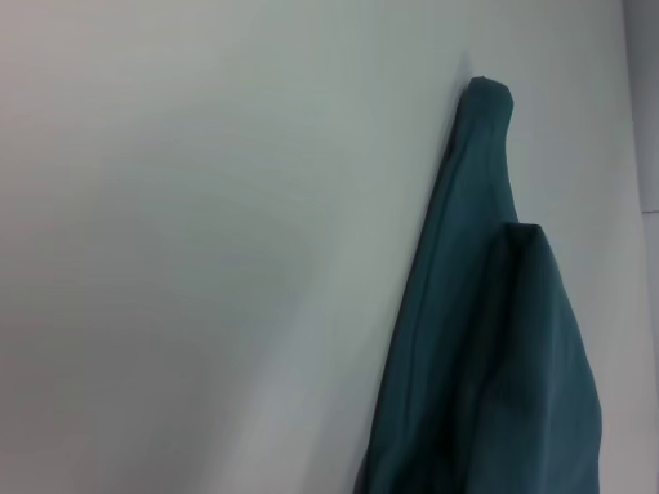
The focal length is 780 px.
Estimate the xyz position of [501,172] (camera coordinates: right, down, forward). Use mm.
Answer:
(69, -30, 320)

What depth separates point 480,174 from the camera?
303 mm

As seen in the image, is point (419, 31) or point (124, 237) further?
point (419, 31)

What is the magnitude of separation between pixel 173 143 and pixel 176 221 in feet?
0.04

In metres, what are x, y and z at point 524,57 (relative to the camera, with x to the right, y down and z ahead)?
(0.102, -0.100, 0.419)

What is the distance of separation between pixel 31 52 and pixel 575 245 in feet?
1.62

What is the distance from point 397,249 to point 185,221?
0.11m

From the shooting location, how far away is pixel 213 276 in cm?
14.7

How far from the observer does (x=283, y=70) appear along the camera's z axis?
0.17 meters

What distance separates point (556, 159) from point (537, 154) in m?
0.06

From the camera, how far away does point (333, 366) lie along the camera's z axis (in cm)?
19.4

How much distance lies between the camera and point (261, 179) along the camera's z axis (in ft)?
0.54

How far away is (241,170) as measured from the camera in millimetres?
157

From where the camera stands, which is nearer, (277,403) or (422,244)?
(277,403)

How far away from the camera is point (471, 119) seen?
30.0cm

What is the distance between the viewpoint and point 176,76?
0.451ft

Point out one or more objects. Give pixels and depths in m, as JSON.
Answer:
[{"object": "shirt", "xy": [495, 405], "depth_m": 0.247}]

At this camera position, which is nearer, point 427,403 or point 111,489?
point 111,489
